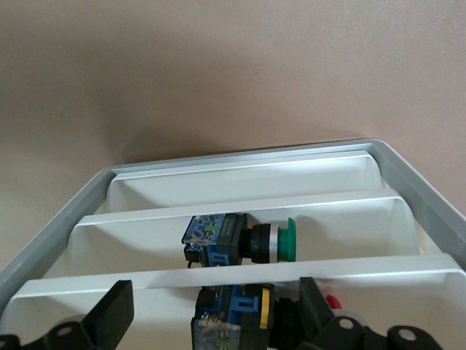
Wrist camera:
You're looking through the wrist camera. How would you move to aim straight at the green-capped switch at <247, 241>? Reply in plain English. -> Move the gripper 0.8 in to the right and 0.6 in up.
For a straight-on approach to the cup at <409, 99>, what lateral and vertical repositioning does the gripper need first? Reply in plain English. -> This photo doesn't show any cup.
